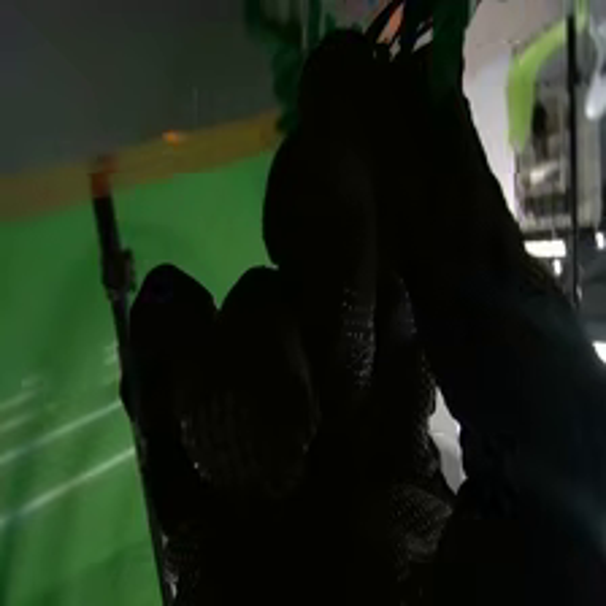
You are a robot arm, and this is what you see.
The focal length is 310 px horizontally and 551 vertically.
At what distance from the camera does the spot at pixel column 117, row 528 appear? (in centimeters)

It's about 115.3 centimeters away.

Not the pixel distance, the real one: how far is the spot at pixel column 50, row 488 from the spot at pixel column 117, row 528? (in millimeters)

~235 millimeters

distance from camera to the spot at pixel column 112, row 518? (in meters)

1.145 meters from the camera.

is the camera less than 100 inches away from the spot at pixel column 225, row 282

yes

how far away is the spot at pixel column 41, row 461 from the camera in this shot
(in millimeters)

I'd estimate 1054 millimeters.

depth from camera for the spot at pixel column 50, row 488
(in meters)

The spot at pixel column 50, row 488 sits about 1.067 meters away.

